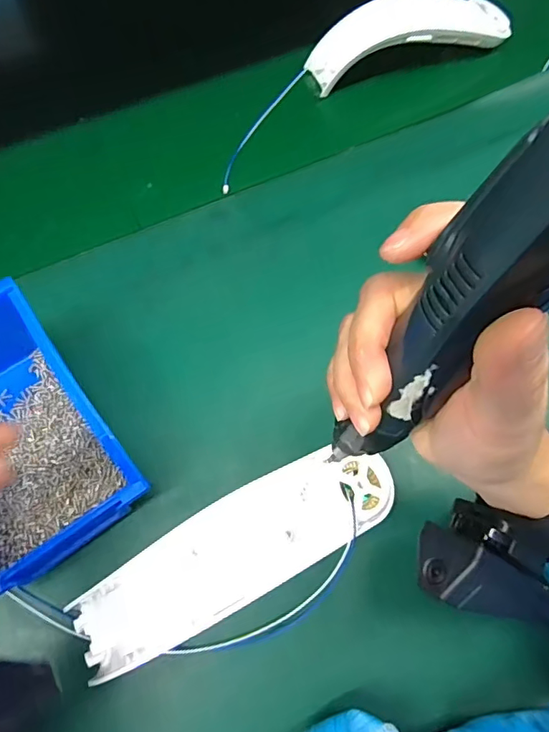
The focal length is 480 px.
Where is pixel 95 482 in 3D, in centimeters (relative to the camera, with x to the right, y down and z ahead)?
(-10.7, 6.9, 28.9)

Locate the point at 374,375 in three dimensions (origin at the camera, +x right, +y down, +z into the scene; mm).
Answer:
(36, 3, 174)

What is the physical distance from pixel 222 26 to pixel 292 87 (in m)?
1.83

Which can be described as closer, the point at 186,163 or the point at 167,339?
the point at 167,339

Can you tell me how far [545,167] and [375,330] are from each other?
7.6cm

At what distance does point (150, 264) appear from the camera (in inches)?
14.17

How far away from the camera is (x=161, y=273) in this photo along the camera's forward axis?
1.178ft

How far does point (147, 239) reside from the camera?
0.36 m

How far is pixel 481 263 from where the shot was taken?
12.8 cm

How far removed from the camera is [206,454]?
321 millimetres

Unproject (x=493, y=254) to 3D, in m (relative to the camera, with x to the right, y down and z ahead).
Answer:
(0.057, -0.029, 0.125)

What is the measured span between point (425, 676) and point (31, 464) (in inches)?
10.38

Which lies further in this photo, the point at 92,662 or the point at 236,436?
the point at 236,436

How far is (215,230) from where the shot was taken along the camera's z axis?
1.219ft

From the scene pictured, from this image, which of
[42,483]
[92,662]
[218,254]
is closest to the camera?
[92,662]

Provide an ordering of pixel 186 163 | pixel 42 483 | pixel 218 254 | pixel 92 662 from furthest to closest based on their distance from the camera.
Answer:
pixel 186 163
pixel 218 254
pixel 42 483
pixel 92 662

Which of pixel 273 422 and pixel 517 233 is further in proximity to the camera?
pixel 273 422

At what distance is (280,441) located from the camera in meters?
0.33

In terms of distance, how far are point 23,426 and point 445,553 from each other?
258 mm

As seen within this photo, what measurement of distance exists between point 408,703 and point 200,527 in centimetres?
15.4

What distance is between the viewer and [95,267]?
34.8 centimetres

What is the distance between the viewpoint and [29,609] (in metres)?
0.28

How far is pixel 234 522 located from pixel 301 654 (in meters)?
0.09
